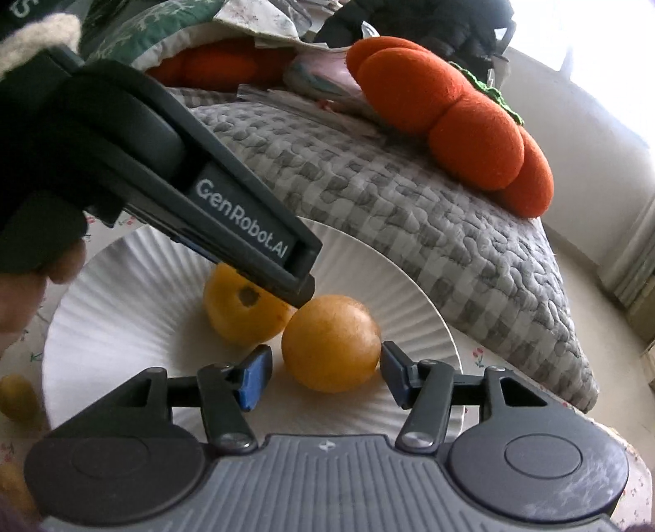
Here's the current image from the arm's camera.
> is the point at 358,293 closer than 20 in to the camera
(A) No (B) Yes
(B)
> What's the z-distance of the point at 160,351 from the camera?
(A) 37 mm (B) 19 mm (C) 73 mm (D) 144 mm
(D)
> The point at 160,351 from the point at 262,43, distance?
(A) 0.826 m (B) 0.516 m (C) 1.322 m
(B)
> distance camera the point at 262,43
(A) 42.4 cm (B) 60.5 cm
(A)
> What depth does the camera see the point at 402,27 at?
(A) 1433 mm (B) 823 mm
(B)
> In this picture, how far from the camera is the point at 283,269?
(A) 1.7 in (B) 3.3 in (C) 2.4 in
(B)
